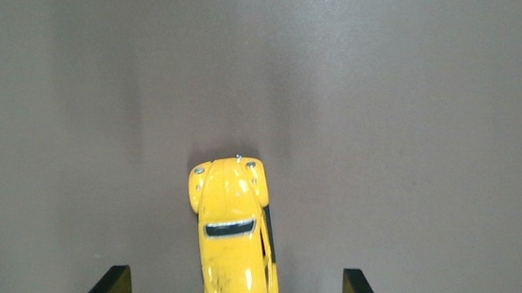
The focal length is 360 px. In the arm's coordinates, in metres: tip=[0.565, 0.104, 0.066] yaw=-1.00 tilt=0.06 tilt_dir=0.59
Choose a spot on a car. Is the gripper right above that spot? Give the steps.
Car: pixel (229, 196)
Where the gripper would land: (243, 247)
Gap right in the image ≈ -0.008 m
Gap up in the image ≈ 0.028 m
Image right, in the arm's axes = (cos(yaw), sin(yaw)) = (cos(-1.00), sin(-1.00)) = (0.540, -0.841)
Image up, in the arm's axes = (-sin(yaw), cos(yaw)) = (0.841, 0.540)
Move = gap right * image right + gap up * image up = -0.008 * (0.540, -0.841) + 0.028 * (0.841, 0.540) = (0.019, 0.022) m
New position = tip + move = (0.565, 0.104) + (0.019, 0.022) = (0.584, 0.126) m
Distance to move = sqrt(0.019^2 + 0.022^2) = 0.029 m
Lined up (within 0.02 m)? 0.029 >= 0.02, so no
